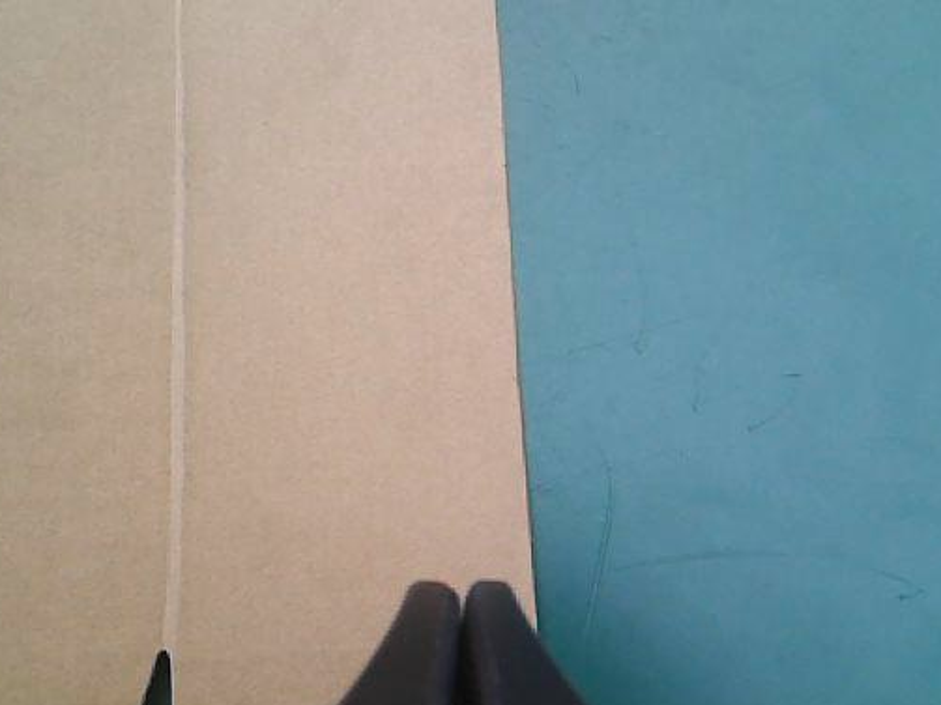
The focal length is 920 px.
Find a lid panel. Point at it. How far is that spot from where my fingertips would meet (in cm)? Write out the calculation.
Where the fingertips would meet: at (459, 648), depth ≈ 12.2 cm
Lid panel: at (227, 283), depth ≈ 27.5 cm
Ahead = object depth − fingertip depth = 27.5 − 12.2 = 15.3 cm
Right of the fingertips ≈ -6.7 cm
Down from the fingertips ≈ -6.8 cm
Straight-line distance = √(ahead² + right² + down²) = √(15.3² + (-6.7)² + (-6.8)²) = 18.0 cm
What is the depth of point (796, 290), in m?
0.258
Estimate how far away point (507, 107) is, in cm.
27.7
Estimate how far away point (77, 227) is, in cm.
28.3
